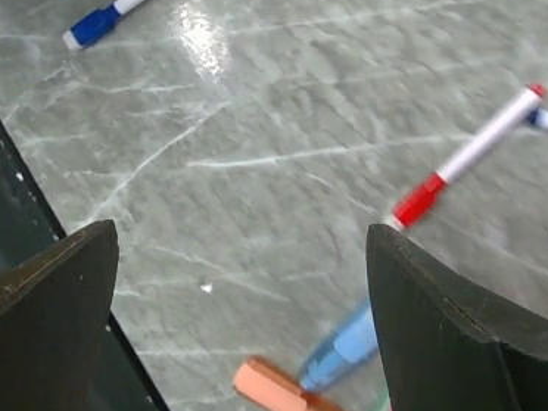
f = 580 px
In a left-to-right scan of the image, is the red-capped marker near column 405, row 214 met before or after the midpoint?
after
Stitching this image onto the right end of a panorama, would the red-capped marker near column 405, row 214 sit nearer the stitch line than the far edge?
no
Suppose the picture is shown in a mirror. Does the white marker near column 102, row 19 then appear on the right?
yes
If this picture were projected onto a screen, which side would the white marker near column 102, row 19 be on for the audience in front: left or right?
left
